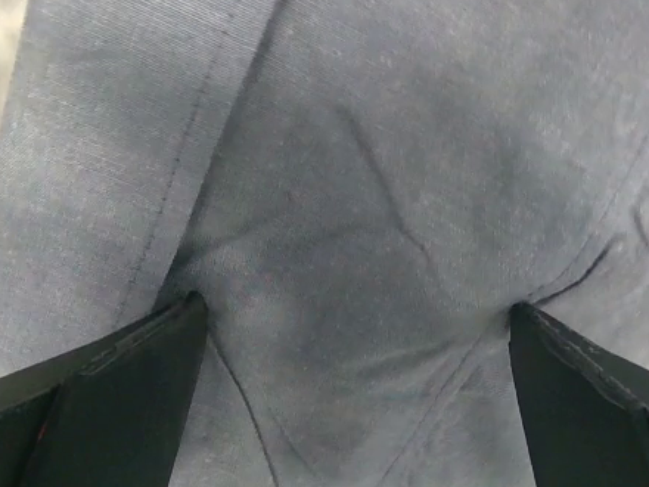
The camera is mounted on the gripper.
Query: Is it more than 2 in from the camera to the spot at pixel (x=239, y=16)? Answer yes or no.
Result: yes
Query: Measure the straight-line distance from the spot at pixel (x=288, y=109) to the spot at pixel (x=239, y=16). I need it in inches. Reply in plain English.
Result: The spot at pixel (x=288, y=109) and the spot at pixel (x=239, y=16) are 0.9 in apart.
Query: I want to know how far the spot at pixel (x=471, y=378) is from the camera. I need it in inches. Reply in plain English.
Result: The camera sees the spot at pixel (x=471, y=378) at a depth of 6.5 in.
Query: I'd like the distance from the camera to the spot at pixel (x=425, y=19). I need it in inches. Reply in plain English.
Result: Looking through the camera, the spot at pixel (x=425, y=19) is about 5.2 in away.
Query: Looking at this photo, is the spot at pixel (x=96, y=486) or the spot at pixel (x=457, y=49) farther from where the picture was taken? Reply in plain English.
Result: Checking the spot at pixel (x=96, y=486) against the spot at pixel (x=457, y=49), the farther from the camera turns out to be the spot at pixel (x=457, y=49).
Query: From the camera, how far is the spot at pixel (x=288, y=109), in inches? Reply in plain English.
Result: The spot at pixel (x=288, y=109) lies at roughly 5.5 in from the camera.
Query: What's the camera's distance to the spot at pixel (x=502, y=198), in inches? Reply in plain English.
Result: The depth at the spot at pixel (x=502, y=198) is 5.7 in.
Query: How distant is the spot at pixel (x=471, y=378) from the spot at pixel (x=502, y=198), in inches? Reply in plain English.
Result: The spot at pixel (x=502, y=198) and the spot at pixel (x=471, y=378) are 2.2 in apart.
